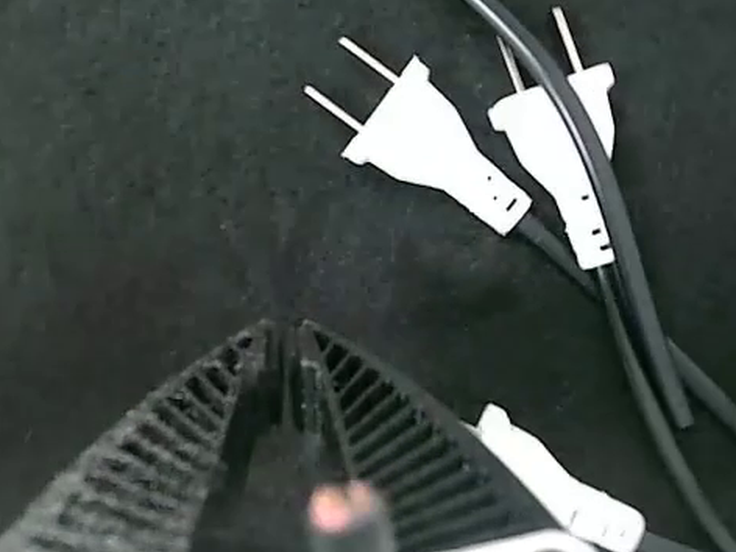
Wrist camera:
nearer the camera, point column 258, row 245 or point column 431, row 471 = point column 431, row 471
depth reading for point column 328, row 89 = 6.1 inches
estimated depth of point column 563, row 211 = 5.7 inches
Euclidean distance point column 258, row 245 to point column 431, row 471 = 3.0 inches
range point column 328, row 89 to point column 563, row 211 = 2.2 inches
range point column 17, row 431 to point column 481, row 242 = 4.6 inches
